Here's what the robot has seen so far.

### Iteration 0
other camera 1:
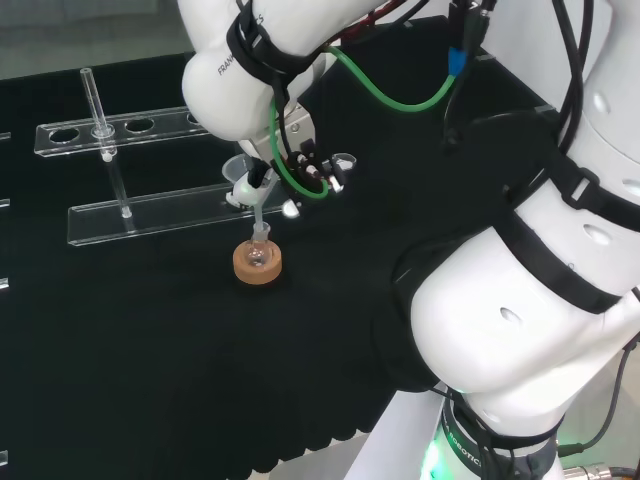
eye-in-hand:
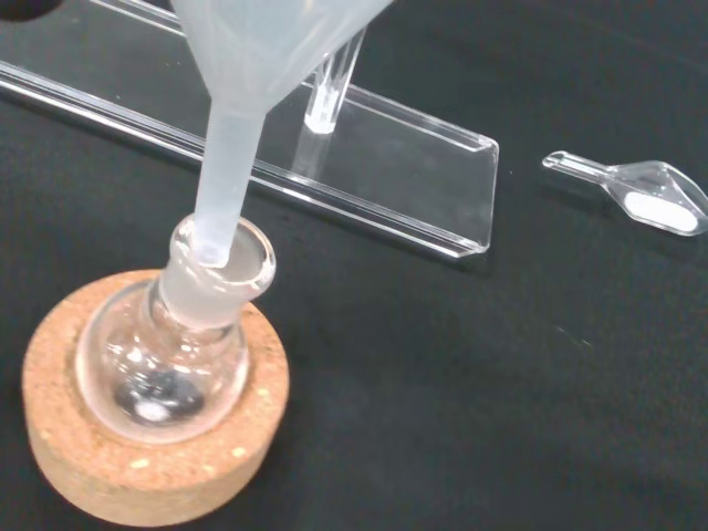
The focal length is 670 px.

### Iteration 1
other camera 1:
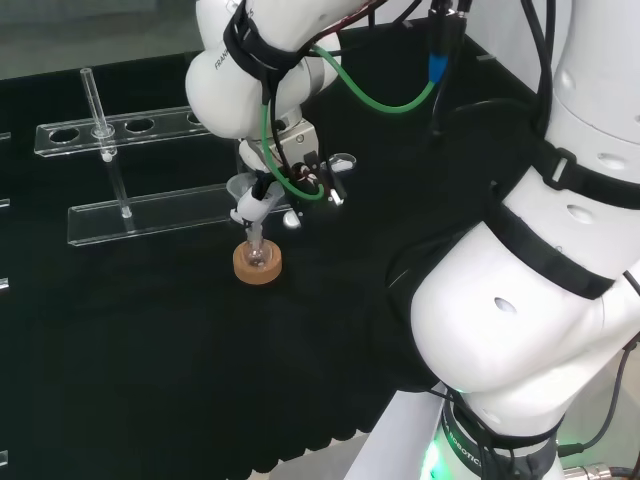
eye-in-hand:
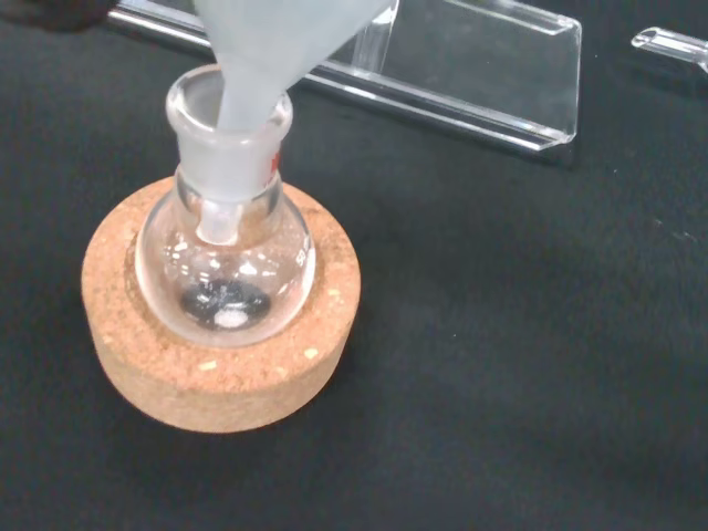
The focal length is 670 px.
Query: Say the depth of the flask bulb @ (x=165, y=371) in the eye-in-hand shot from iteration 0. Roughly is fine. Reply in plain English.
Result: It's about 19 cm away.

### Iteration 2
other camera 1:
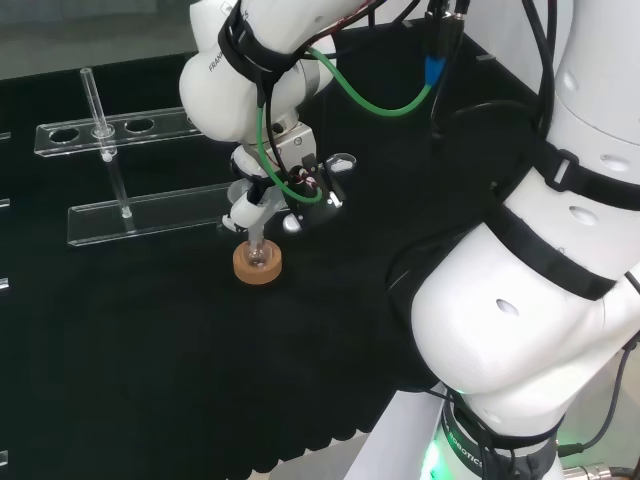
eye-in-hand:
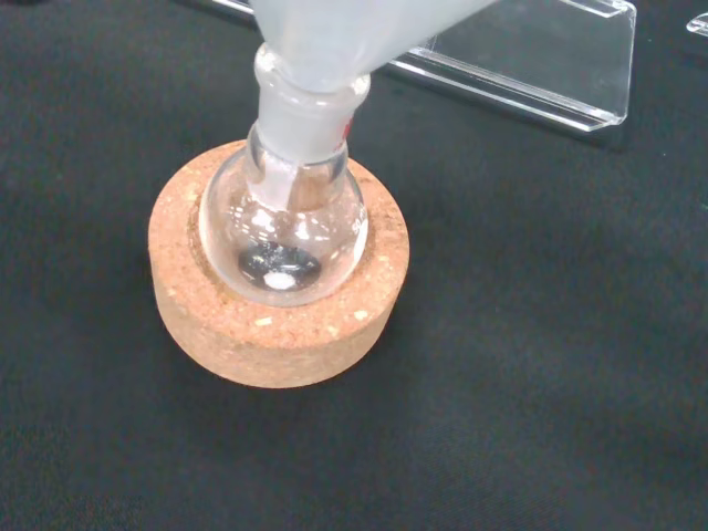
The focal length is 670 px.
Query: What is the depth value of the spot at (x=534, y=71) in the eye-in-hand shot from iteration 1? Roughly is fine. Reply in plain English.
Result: Approximately 32 cm.
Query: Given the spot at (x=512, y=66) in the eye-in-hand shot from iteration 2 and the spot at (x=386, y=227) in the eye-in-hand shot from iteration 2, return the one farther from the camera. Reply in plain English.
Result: The spot at (x=512, y=66) in the eye-in-hand shot from iteration 2, I'd say.
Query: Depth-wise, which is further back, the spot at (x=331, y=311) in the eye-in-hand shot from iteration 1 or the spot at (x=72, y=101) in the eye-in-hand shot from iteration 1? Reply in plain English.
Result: The spot at (x=72, y=101) in the eye-in-hand shot from iteration 1, by depth.
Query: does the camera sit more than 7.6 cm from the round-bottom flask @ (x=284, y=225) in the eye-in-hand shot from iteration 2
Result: Yes
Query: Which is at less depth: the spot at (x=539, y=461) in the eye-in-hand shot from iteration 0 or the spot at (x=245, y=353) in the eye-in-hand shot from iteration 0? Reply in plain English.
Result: Should be the spot at (x=245, y=353) in the eye-in-hand shot from iteration 0.
